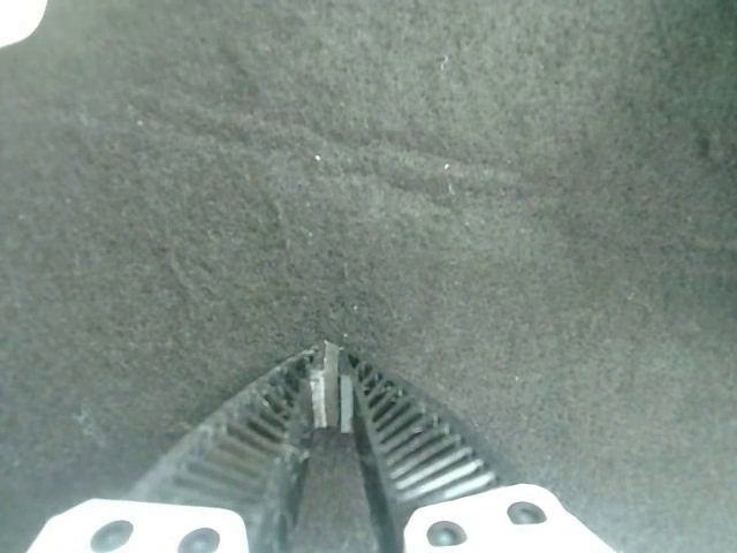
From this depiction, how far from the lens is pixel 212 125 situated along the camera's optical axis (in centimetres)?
14.3

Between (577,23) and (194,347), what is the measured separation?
141 millimetres

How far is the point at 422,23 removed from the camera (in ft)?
0.471

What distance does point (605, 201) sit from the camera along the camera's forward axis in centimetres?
15.0

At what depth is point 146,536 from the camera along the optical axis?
0.071m

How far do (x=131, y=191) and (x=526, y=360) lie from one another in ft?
0.404

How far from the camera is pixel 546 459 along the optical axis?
0.158 metres

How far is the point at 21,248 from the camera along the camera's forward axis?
0.143 meters

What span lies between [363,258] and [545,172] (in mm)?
58

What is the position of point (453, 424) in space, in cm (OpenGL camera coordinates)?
(1.4, -2.9, -10.1)

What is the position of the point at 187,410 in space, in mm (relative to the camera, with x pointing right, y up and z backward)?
(-56, -39, -151)

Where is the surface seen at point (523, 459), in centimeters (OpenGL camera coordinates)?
(4.3, -5.5, -15.8)

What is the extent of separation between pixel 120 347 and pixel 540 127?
0.135m

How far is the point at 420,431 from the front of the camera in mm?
100

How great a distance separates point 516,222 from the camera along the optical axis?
15.1 cm

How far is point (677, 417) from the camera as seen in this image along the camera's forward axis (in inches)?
6.20

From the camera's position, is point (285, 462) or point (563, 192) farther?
point (563, 192)

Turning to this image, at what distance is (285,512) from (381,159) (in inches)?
3.73

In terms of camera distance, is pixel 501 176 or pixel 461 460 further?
pixel 501 176

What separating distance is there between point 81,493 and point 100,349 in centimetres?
4.3

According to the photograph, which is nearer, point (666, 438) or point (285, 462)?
point (285, 462)
